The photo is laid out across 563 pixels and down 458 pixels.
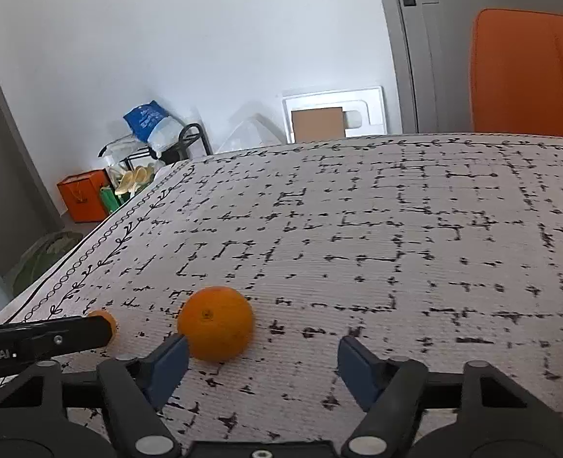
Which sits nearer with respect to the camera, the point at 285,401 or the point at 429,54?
the point at 285,401

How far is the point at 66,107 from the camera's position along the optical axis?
6.539 ft

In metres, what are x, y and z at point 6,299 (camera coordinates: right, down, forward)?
(-1.161, 0.279, 1.192)

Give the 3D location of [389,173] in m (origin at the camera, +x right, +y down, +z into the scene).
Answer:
(0.100, -0.053, 0.327)

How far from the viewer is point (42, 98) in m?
2.001

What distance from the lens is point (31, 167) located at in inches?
84.15

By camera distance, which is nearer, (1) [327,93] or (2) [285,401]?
(2) [285,401]

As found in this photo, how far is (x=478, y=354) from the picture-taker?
0.153 m

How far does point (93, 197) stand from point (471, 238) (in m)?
2.347

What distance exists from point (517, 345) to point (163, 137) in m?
1.791

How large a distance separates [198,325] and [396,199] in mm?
190

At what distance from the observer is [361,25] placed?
134.2cm

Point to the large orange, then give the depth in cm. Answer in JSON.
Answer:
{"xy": [215, 323], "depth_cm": 17.4}

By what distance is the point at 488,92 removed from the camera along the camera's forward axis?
1.584ft

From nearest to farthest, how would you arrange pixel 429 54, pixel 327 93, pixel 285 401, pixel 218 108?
pixel 285 401
pixel 429 54
pixel 327 93
pixel 218 108

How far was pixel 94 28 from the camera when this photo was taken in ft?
5.400

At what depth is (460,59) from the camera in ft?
4.190

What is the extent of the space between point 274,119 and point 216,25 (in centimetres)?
54.9
